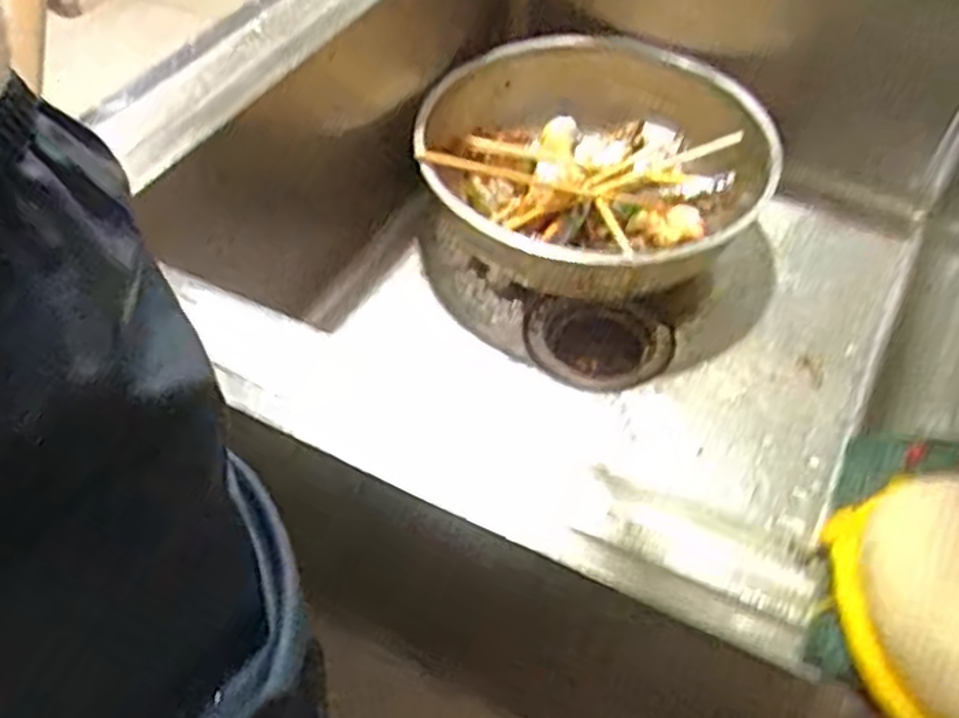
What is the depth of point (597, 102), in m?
0.66
